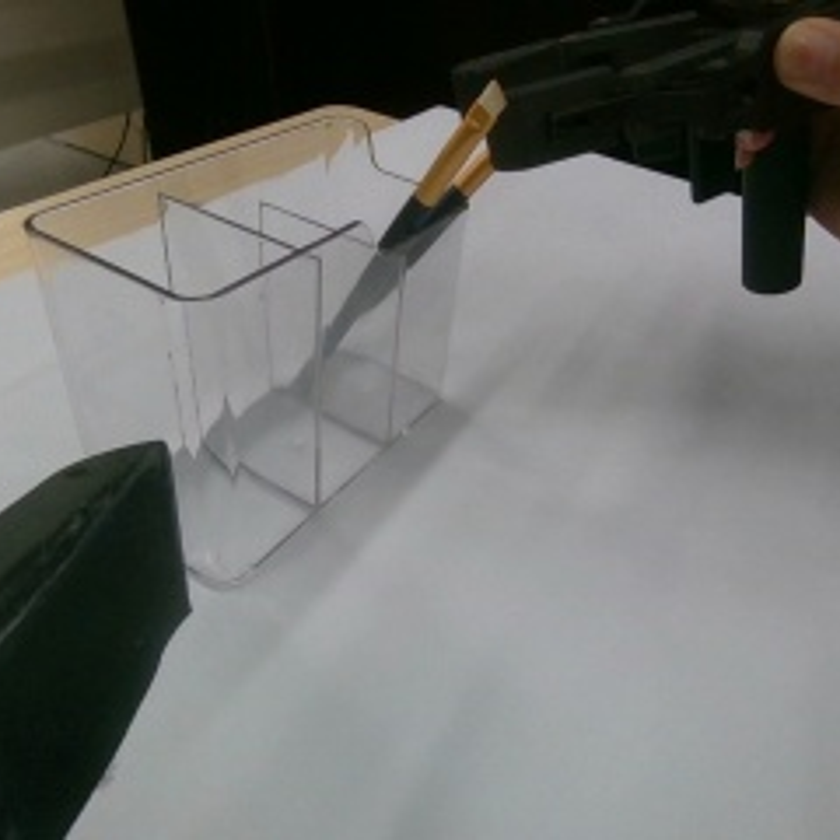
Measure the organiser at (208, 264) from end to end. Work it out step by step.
Physical size ~ 12.9 cm
Endpoints: (74, 418), (452, 291)
Size in pixels = sqrt((452 - 74)**2 + (418 - 291)**2) = 399 px
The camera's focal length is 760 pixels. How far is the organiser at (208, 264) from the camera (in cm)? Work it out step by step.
Distance from the camera = focal length * physical size / size in pixels = 760 * 12.9 / 399 = 24.6 cm
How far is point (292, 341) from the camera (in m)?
0.20
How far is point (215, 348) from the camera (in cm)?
17.4
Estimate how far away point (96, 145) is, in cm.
180.8
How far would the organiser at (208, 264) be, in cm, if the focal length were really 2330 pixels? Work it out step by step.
Distance from the camera = focal length * physical size / size in pixels = 2330 * 12.9 / 399 = 75.3 cm
